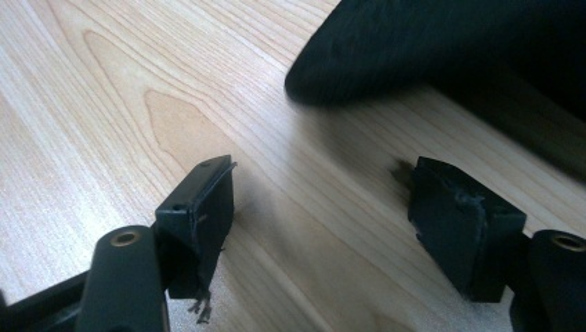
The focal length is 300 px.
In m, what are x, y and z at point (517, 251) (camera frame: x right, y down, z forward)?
(0.050, 0.019, 0.066)

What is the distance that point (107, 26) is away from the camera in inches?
6.29

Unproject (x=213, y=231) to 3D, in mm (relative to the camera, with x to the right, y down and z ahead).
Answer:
(-21, 17, 78)

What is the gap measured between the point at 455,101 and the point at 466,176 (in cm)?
7.2

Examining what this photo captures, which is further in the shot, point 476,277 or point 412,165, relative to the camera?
point 412,165

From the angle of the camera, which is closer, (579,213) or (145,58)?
(579,213)

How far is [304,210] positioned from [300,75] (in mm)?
59

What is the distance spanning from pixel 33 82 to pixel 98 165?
6.2 centimetres

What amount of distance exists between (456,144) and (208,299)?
0.115 m

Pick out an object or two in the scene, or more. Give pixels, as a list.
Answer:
- black cap (442, 42)

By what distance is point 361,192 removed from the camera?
0.384 feet

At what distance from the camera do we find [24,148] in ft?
0.410

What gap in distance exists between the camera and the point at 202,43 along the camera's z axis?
0.502ft

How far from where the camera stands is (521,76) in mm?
146

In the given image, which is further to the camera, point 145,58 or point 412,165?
point 145,58

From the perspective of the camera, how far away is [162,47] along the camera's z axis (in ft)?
0.498

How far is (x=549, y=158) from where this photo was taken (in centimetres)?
12.5

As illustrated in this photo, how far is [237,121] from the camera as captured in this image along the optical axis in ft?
0.431
